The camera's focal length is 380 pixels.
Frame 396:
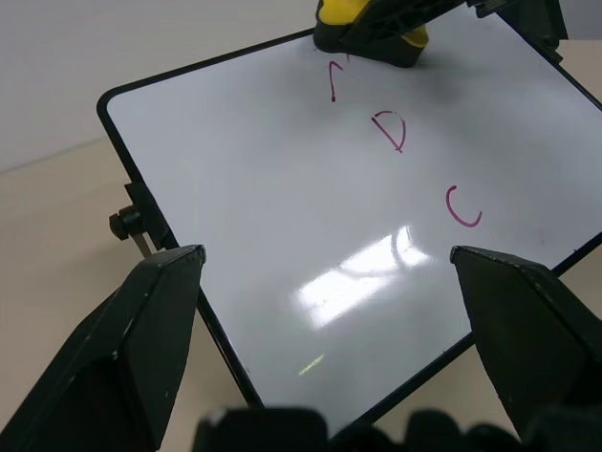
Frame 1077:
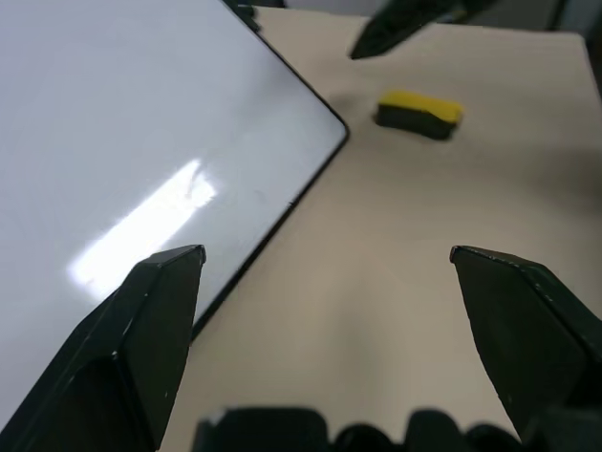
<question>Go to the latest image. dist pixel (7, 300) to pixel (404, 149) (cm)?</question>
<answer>Around 26.6 centimeters</answer>
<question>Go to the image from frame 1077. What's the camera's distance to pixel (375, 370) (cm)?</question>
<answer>Around 16.8 centimeters</answer>
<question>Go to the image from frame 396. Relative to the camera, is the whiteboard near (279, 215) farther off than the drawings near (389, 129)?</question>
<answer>No</answer>
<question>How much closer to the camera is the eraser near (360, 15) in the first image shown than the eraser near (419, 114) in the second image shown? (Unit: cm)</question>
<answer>9.5 centimeters</answer>
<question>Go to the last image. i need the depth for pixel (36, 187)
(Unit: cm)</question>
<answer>Around 15.7 centimeters</answer>
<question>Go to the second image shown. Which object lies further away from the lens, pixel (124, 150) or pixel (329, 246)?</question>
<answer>Pixel (329, 246)</answer>
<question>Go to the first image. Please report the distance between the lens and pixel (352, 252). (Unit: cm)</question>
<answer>Around 17.6 centimeters</answer>
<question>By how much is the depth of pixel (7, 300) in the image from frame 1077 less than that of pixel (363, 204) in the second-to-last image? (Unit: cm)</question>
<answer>5.2 centimeters</answer>
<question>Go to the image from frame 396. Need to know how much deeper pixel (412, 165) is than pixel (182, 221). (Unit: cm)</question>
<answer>Around 3.0 centimeters</answer>
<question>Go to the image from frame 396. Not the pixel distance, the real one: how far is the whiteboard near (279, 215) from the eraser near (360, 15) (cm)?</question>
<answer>Around 12.4 centimeters</answer>
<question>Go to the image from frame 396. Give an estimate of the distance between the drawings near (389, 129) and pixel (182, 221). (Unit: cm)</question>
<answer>Around 12.3 centimeters</answer>
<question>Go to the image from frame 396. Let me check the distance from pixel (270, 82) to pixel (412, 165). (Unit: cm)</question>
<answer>Around 9.2 centimeters</answer>
